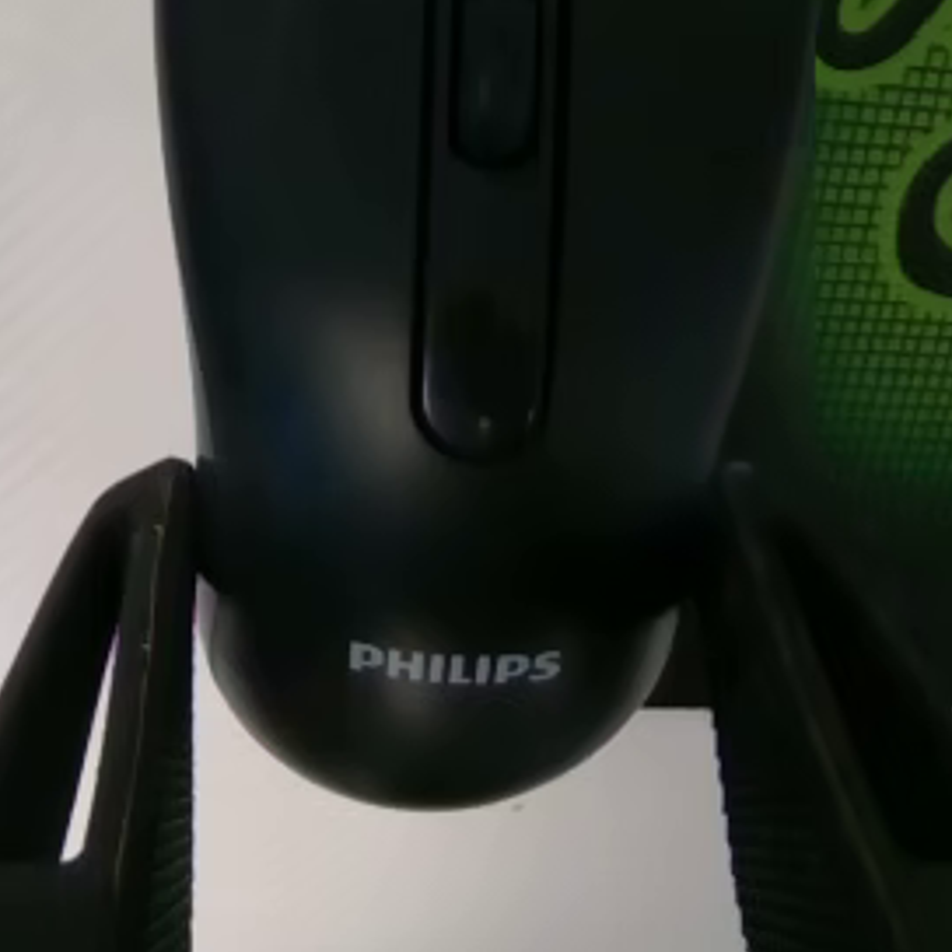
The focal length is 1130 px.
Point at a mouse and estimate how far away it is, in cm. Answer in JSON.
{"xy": [488, 103], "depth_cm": 8.9}
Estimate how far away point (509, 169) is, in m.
0.09
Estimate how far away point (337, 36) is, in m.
0.09
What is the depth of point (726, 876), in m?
0.29
